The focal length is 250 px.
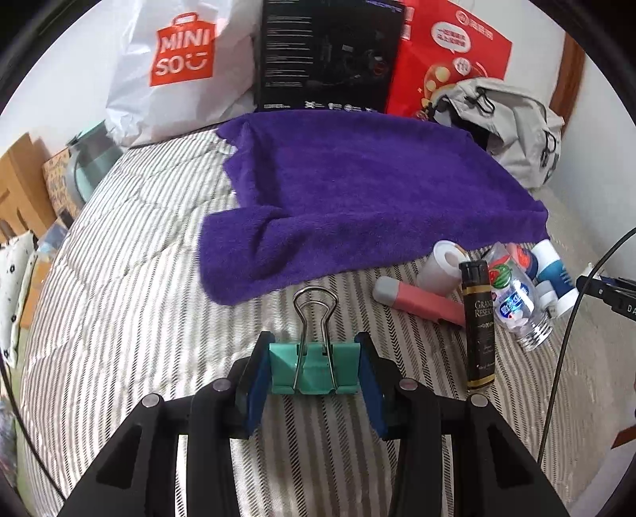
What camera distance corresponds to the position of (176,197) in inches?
7.76

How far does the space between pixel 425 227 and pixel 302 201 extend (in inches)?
3.86

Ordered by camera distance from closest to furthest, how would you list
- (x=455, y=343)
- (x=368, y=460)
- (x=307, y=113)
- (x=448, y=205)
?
(x=368, y=460)
(x=455, y=343)
(x=448, y=205)
(x=307, y=113)

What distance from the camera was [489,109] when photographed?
227mm

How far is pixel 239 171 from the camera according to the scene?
0.17m

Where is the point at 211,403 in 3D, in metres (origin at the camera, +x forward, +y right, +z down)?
(0.063, -0.032, 0.039)

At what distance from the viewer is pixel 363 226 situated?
13.9 centimetres

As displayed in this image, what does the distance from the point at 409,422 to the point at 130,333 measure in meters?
0.16

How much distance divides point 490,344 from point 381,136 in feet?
0.93

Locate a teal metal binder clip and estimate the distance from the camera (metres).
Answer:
[314,368], 0.103 metres

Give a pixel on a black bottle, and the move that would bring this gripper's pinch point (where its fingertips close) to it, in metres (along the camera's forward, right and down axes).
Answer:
(479, 326), offset (-0.016, 0.095, -0.006)

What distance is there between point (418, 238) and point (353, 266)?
0.05m

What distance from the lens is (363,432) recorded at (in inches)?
4.07

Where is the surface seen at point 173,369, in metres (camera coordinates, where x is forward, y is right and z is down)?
(0.114, -0.080, 0.052)

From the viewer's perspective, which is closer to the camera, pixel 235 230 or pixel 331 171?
pixel 235 230

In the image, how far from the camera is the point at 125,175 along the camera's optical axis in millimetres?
224

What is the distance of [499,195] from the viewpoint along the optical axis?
0.25m

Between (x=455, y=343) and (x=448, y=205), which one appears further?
(x=448, y=205)

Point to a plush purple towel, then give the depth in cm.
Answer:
(358, 191), 20.5 cm

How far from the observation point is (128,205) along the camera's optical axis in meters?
0.19
